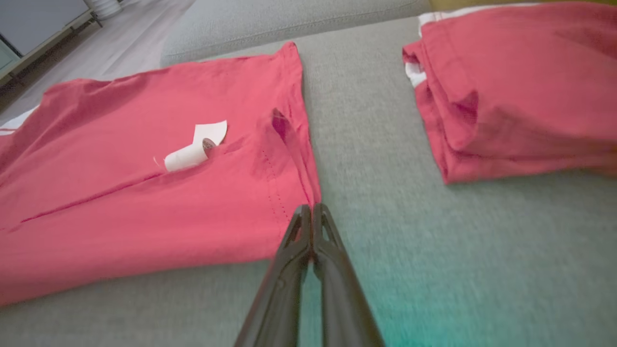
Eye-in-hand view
How far back from the lens is the spot at pixel (73, 18)?
Answer:
189.0 centimeters
If you measured straight from the spot at pixel (118, 212) to the spot at pixel (137, 35) with a ruler, what would you get?
Answer:
232.9 centimeters
How far is the spot at pixel (118, 212) from me, looking through this camera?
Answer:
13.3 centimeters
Give an estimate of the distance between the spot at pixel (202, 120) and the spot at pixel (340, 35).
Answer:
18.9 centimeters
Please tell me whether the spot at pixel (340, 35) or the spot at pixel (202, 120) is farther from the camera.
Answer:
The spot at pixel (340, 35)
So how far away from us is the spot at pixel (135, 307) in this picture?
Answer:
12.0 centimeters
From the camera's point of view, is the spot at pixel (137, 35) more than 100 centimeters away?
Answer:
Yes
